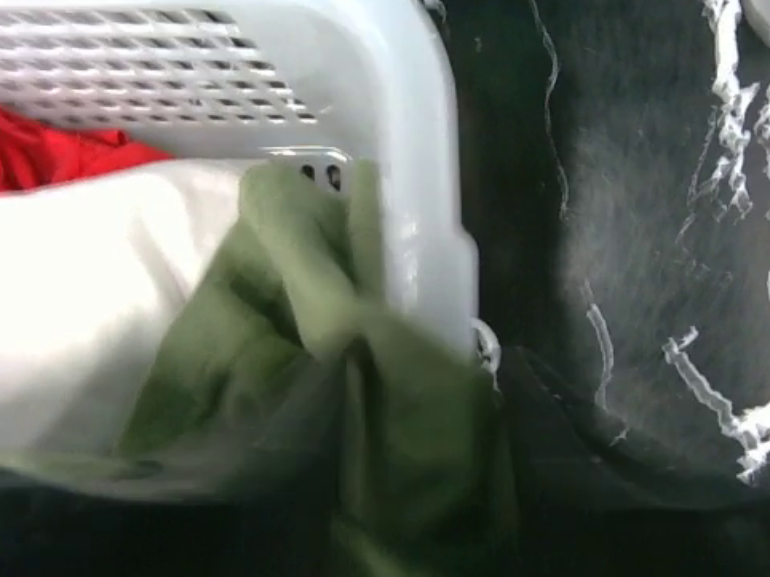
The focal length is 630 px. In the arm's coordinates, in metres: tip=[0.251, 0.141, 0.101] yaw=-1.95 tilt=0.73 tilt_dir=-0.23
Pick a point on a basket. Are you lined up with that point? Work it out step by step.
Basket: at (208, 35)
Spot straight below the gripper: (422, 363)
Gap right in the image ≈ -0.054 m
Gap up in the image ≈ 0.079 m
Image right, in the arm's axes = (cos(yaw), sin(yaw)) = (cos(-1.95), sin(-1.95)) = (-0.370, -0.929)
Image up, in the arm's axes = (-sin(yaw), cos(yaw)) = (0.929, -0.370)
Move = gap right × image right + gap up × image up = -0.054 × (-0.370, -0.929) + 0.079 × (0.929, -0.370) = (0.093, 0.021) m
New position = tip + move = (0.251, 0.141) + (0.093, 0.021) = (0.344, 0.162) m
Distance to move = √(0.093² + 0.021²) = 0.095 m
Lined up (within 0.02 m)? 0.095 ≥ 0.02, so no
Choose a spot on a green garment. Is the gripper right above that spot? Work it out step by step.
Green garment: at (417, 571)
Spot straight below the gripper: (422, 363)
Gap right in the image ≈ 0.004 m
Gap up in the image ≈ -0.032 m
Image right, in the arm's axes = (cos(yaw), sin(yaw)) = (cos(-1.95), sin(-1.95)) = (-0.370, -0.929)
Image up, in the arm's axes = (-sin(yaw), cos(yaw)) = (0.929, -0.370)
Move = gap right × image right + gap up × image up = 0.004 × (-0.370, -0.929) + (-0.032) × (0.929, -0.370) = (-0.031, 0.008) m
New position = tip + move = (0.251, 0.141) + (-0.031, 0.008) = (0.220, 0.149) m
Distance to move = √((-0.031)² + 0.008²) = 0.032 m
Lined up (within 0.02 m)? 0.032 ≥ 0.02, so no
